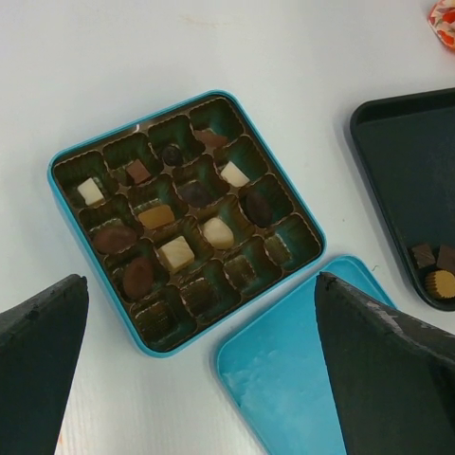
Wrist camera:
Hey, how wide's the dark chocolate at x=138, y=272?
2.5 centimeters

Seen from the camera, which is farther off, the dark chocolate at x=138, y=272 or the black tray?
The black tray

Any idea how far the dark chocolate at x=138, y=272 is from the black tray at x=448, y=142?
40.7 centimeters

